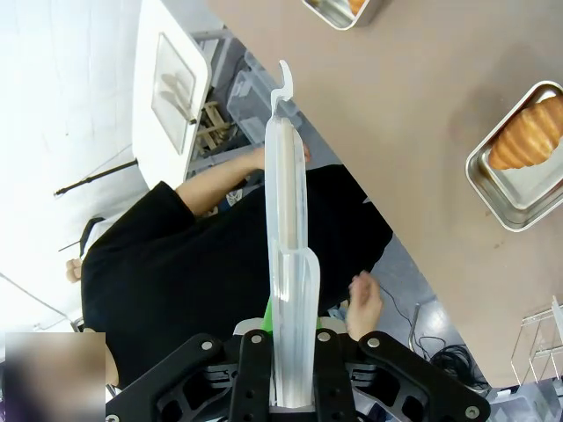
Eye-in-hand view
Is pixel (243, 141) at a shallower depth than pixel (332, 53)?
Answer: No.
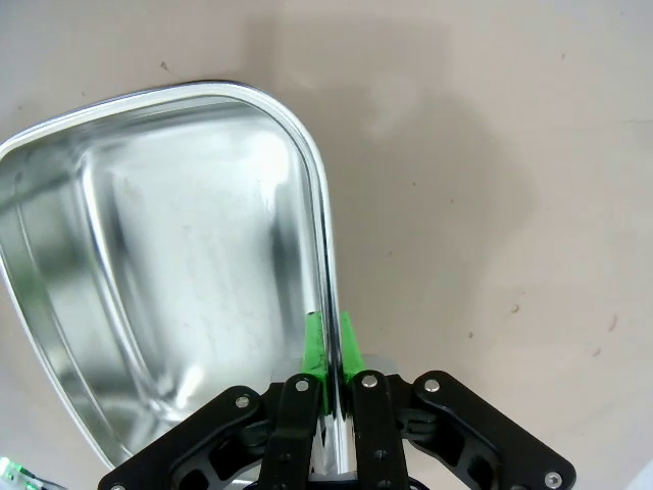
Is pixel (67, 321) at a shallower depth than pixel (64, 183)?
Answer: No.
